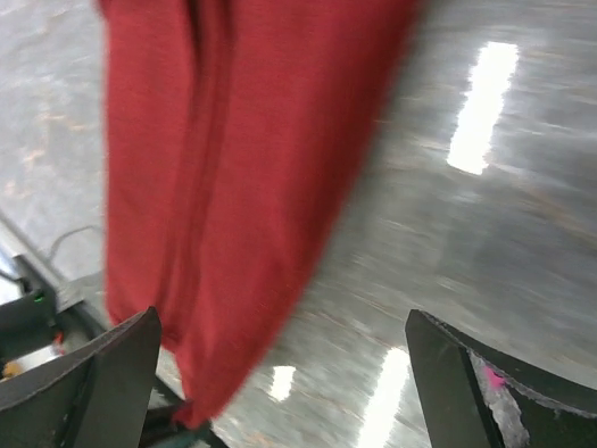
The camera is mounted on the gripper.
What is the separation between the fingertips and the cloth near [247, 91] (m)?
0.104 meters in a straight line.
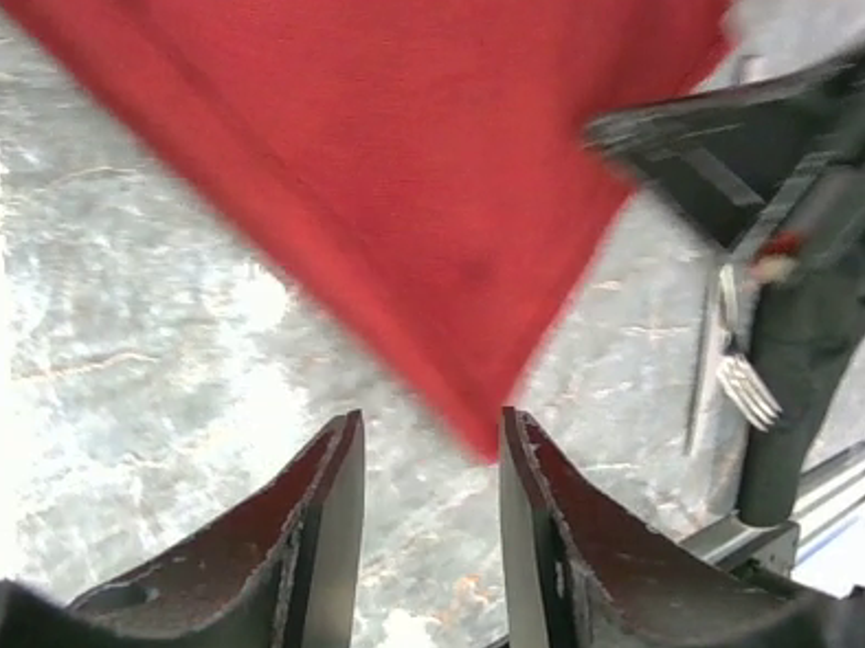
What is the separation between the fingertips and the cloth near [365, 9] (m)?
0.160 meters in a straight line.
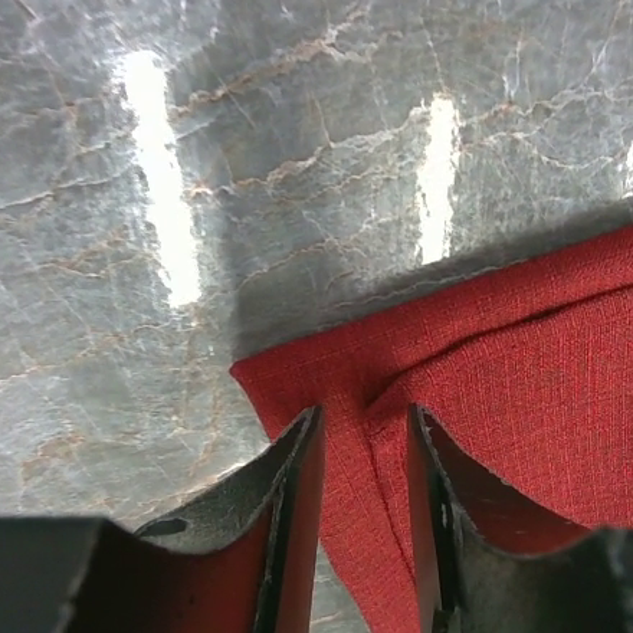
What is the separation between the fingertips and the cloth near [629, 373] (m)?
0.086 meters in a straight line.
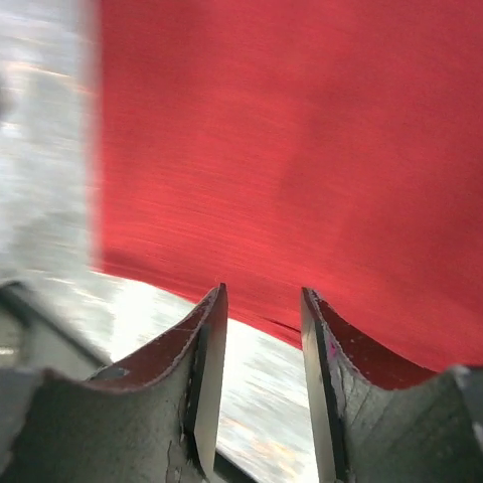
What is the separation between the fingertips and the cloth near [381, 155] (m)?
0.089 meters in a straight line.
